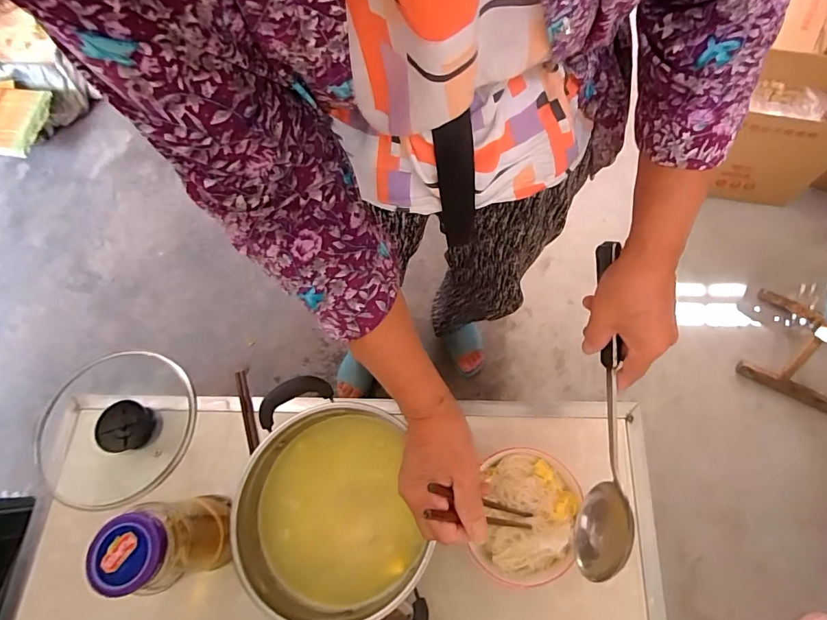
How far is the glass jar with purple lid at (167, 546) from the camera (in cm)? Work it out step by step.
Opposite edges: (84, 562), (230, 543)
Actual size ≈ 17.1 cm
Apparent size = √((230 − 84)² + (562 − 543)²) = 147 px
Focal length ≈ 440 px
Depth = focal length × actual size / apparent size = 440 × 17.1 / 147 = 51.2 cm
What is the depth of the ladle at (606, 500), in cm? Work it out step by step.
Opposite edges: (604, 242), (604, 582)
Actual size ≈ 34.0 cm
Apparent size = 582 − 242 = 340 px
Depth = focal length × actual size / apparent size = 440 × 34.0 / 340 = 44.0 cm
